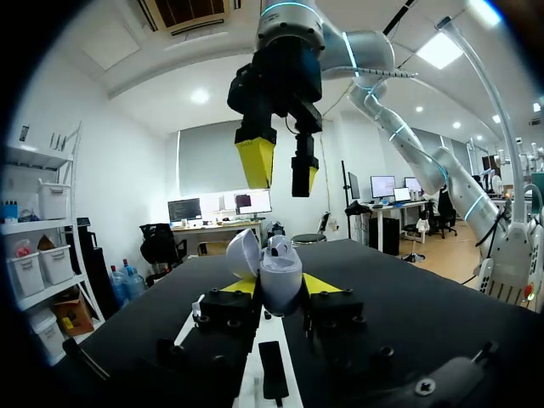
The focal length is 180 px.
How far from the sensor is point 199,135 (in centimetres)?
274.2

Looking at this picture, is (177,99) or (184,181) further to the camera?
(184,181)

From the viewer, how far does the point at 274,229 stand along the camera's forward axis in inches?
101.30

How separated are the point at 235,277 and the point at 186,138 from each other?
3.114m

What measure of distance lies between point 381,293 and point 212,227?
2.174m

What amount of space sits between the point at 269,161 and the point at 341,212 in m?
2.988

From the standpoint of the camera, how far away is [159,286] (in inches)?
14.28

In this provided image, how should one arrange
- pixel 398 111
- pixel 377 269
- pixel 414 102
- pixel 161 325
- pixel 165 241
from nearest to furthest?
pixel 161 325
pixel 377 269
pixel 165 241
pixel 414 102
pixel 398 111

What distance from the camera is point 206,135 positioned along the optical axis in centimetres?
275.1

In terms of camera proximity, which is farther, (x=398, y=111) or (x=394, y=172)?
(x=394, y=172)

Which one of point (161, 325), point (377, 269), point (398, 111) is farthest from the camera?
point (398, 111)

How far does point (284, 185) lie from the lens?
9.393 feet

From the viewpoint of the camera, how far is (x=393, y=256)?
0.424m

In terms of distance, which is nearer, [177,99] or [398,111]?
[177,99]

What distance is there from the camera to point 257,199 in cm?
258.2

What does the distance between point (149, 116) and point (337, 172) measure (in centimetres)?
323.0

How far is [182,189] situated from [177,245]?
3.981 ft

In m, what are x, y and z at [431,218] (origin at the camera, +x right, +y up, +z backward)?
(2.901, -0.220, -2.533)

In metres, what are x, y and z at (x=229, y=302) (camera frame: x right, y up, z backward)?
(-0.024, -0.044, -0.072)

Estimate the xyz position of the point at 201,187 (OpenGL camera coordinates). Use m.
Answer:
(-1.305, 0.329, -2.733)

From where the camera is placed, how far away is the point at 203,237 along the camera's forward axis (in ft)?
8.113

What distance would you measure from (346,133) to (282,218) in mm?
1867

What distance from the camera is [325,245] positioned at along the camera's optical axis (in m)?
0.676
